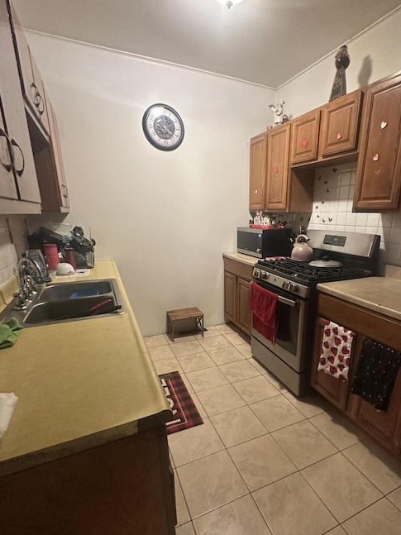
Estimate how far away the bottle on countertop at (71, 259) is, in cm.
229.5
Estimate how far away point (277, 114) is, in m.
2.686
